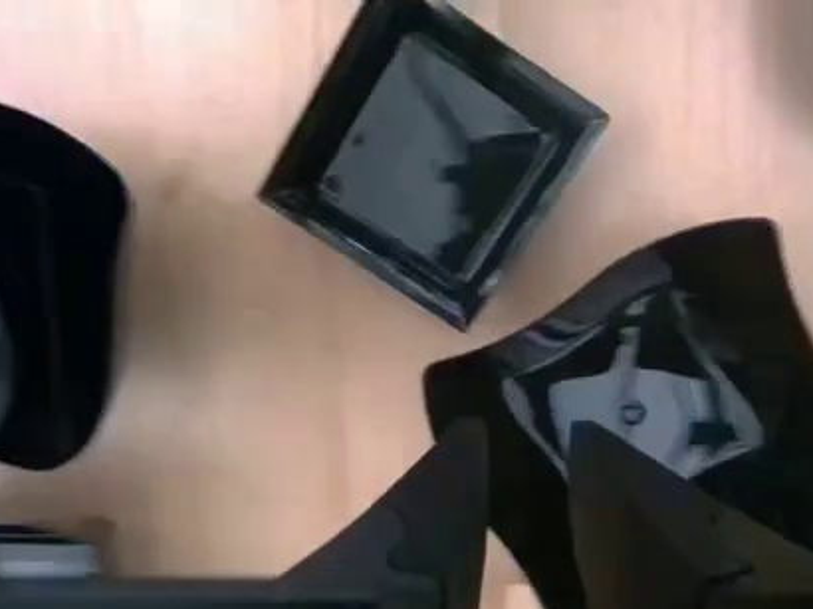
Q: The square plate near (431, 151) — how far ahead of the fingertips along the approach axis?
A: 7.8 centimetres.
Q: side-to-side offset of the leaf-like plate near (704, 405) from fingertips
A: Right: 4.2 centimetres.
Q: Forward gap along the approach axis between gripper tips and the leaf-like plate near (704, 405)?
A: 3.1 centimetres.
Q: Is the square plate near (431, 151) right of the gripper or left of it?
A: Left.
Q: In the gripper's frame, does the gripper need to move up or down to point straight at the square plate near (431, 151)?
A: Up.
